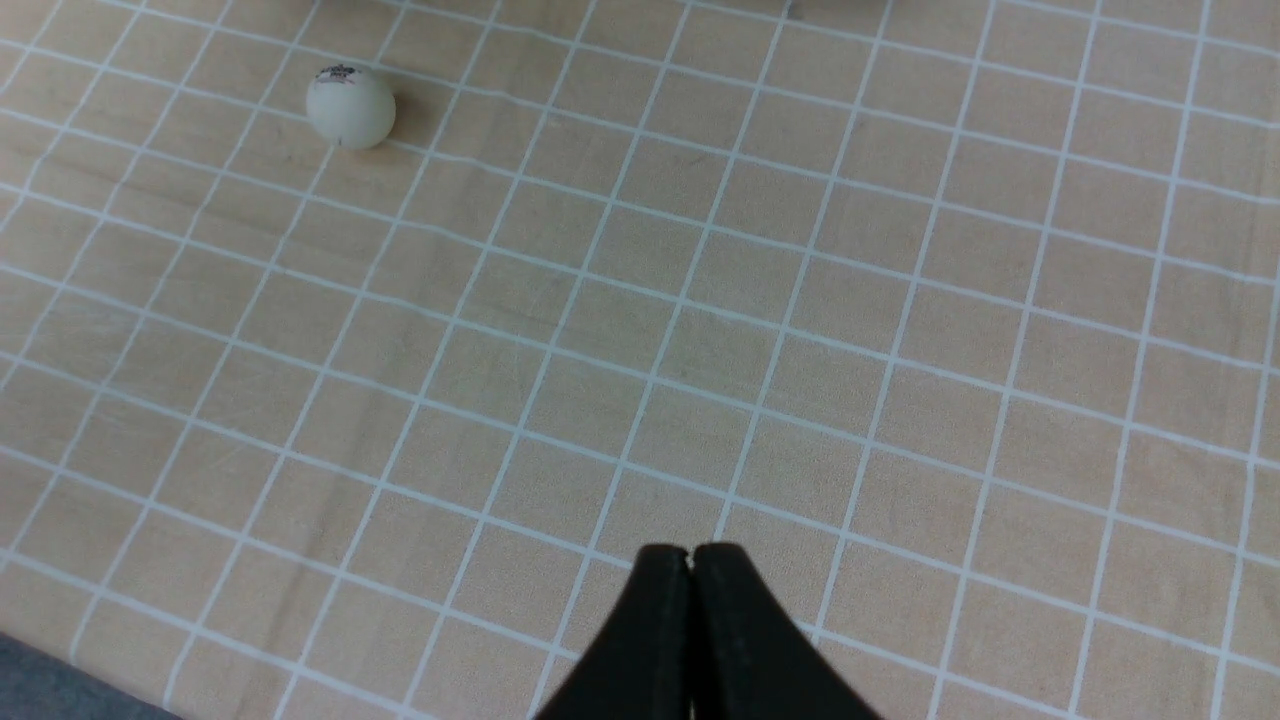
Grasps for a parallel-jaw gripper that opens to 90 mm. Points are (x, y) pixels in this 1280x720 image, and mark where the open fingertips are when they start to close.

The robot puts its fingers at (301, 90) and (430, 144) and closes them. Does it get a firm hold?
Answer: Yes

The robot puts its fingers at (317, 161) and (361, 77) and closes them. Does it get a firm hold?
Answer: Yes

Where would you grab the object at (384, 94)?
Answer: [[307, 155], [414, 90]]

